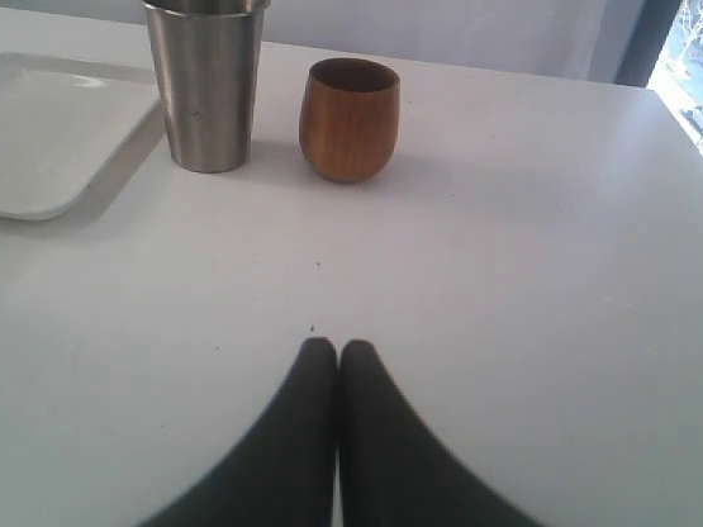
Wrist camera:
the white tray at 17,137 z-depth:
0.496 m
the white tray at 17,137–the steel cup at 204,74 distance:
0.189 m
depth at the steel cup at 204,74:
0.417 m
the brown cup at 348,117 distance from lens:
0.442 m
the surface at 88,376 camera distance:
0.316 m
